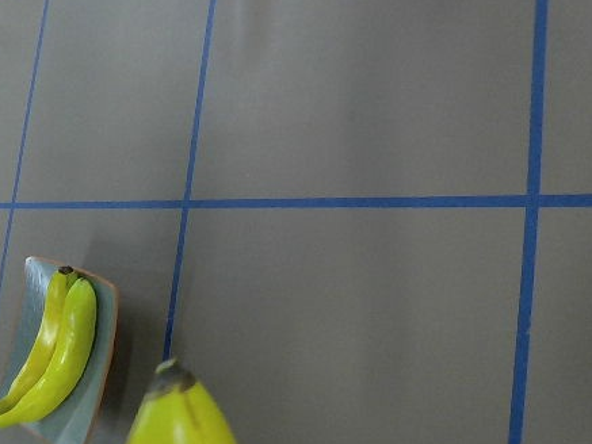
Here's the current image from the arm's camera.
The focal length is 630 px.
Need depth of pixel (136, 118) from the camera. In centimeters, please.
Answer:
About 71 centimeters
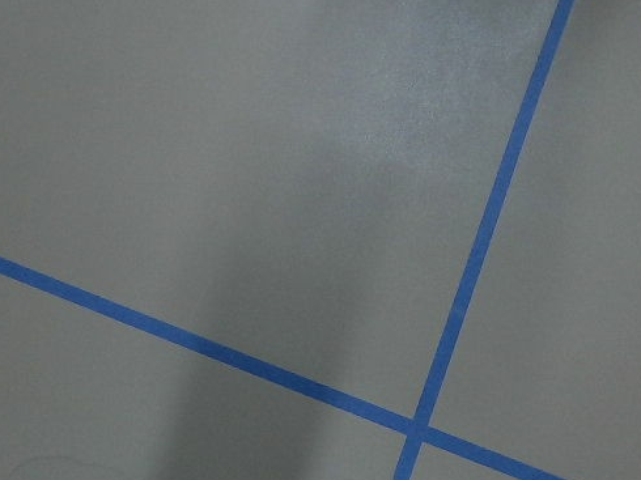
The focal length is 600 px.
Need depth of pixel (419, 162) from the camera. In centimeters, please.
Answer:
About 41 centimeters
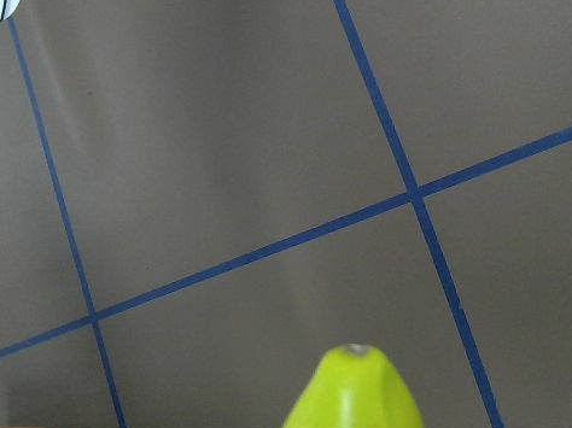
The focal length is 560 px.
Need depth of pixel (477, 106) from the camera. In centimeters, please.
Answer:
About 46 centimeters
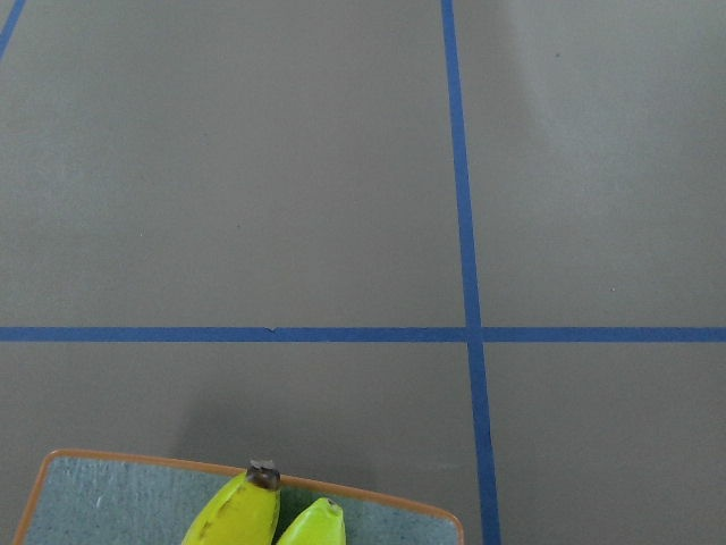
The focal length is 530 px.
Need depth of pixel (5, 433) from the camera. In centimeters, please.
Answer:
About 33 centimeters
